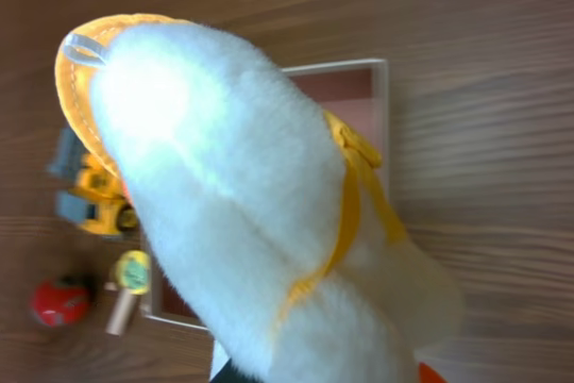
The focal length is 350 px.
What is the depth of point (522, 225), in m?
0.265
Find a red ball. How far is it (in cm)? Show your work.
Location: (62, 294)
Endpoints: (56, 280), (65, 324)
Size in the image = sqrt((65 - 56)**2 + (324 - 280)**2) = 45 px
Real size ~ 5.2 cm
Depth = focal length * real size / size in the image = 350 * 5.2 / 45 = 40.4 cm
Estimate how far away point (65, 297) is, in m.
0.401
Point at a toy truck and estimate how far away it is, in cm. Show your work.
Location: (91, 205)
Endpoints: (54, 160), (122, 233)
Size in the image = sqrt((122 - 54)**2 + (233 - 160)**2) = 100 px
Real size ~ 10.1 cm
Depth = focal length * real size / size in the image = 350 * 10.1 / 100 = 35.4 cm
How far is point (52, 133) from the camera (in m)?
0.461
